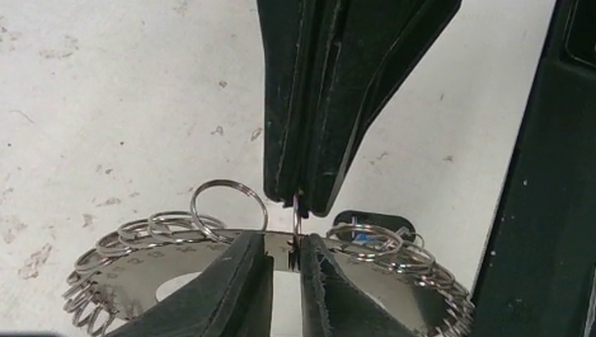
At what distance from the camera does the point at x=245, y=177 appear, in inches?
Close to 13.2 in.
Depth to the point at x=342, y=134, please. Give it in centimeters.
Around 12.9 cm.
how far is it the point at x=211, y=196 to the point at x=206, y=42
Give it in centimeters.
I'd say 12.0 cm.
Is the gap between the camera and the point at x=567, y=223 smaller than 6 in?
No
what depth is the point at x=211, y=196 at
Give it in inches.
That's 12.9 in.
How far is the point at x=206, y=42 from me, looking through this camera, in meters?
Close to 0.385 m.
